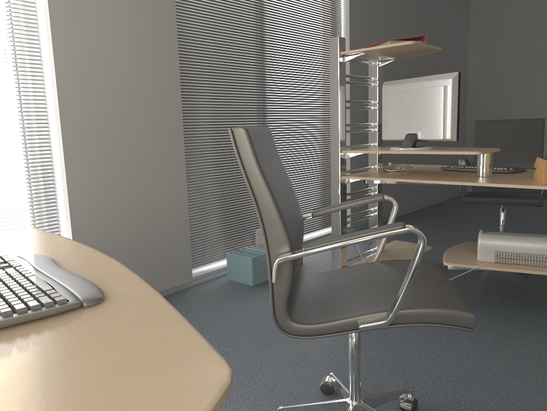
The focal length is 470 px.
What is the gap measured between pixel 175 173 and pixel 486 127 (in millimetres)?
2382

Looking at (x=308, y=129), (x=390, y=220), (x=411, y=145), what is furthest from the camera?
(x=308, y=129)

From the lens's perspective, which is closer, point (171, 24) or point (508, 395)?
point (508, 395)

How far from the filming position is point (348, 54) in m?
2.85

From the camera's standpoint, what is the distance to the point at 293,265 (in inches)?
51.7

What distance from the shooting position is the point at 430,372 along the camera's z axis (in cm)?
200

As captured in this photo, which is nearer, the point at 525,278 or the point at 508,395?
the point at 508,395

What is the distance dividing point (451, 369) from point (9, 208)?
2.23 m

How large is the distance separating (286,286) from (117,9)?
2.10 meters

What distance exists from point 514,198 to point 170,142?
89.4 inches

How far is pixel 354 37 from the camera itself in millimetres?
4487

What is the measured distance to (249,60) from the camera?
3.58 meters

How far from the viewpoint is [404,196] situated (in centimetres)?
554

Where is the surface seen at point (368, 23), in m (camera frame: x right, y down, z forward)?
(0.93, -1.78, 4.65)

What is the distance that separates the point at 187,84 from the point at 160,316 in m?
2.59

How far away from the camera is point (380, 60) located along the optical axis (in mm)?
3155

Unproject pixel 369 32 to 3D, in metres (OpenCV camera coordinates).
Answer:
(0.95, -1.70, 4.68)

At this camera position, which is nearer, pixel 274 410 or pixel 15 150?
pixel 274 410

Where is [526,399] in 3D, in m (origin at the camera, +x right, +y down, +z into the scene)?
(0.95, 0.73, 1.79)

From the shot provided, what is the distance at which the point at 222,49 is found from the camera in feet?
11.0

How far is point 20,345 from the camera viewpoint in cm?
71

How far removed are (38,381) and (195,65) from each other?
285 cm

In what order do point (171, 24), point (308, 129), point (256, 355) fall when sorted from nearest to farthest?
point (256, 355) < point (171, 24) < point (308, 129)
